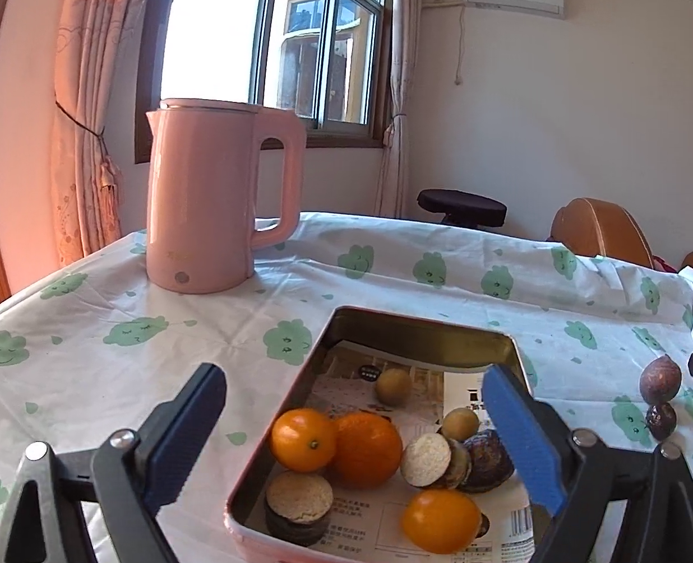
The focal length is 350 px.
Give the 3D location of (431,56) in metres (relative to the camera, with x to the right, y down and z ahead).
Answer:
(0.648, -1.725, 2.167)

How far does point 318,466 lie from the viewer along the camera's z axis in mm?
143

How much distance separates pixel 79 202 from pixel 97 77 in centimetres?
32.6

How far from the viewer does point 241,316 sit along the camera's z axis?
331 mm

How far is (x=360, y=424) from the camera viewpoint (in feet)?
0.575

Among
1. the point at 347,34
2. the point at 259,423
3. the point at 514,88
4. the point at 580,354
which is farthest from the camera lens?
the point at 514,88

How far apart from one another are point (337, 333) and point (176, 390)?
0.139 m

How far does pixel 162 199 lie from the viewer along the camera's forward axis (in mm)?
327

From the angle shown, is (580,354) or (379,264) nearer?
(580,354)

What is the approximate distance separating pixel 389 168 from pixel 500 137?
865 mm

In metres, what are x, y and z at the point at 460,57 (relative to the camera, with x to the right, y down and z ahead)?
(0.851, -1.679, 2.068)

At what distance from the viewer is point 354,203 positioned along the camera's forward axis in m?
2.181

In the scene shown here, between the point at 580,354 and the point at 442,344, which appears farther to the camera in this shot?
the point at 580,354

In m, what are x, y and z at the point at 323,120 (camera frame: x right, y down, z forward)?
(-0.130, -0.896, 1.764)

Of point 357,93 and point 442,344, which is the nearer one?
point 442,344

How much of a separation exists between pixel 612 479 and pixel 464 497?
0.369 feet

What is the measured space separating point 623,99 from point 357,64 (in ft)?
6.397

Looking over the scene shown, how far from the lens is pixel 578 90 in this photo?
1734 millimetres

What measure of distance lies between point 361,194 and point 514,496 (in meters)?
2.193

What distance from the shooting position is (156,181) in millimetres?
322

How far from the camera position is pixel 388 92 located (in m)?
2.121

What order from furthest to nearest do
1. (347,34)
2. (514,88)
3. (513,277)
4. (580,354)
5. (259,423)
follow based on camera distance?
(514,88) → (347,34) → (513,277) → (580,354) → (259,423)

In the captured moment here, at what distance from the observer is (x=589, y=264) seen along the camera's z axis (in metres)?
0.428
